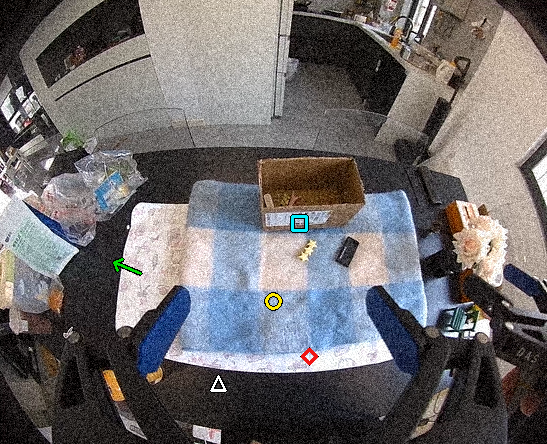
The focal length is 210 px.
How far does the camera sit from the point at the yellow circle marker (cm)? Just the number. 41.5
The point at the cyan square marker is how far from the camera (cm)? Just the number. 44.0
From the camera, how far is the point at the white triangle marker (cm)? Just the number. 35.5
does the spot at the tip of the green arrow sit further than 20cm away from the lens Yes.
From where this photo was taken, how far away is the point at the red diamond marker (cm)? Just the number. 39.2
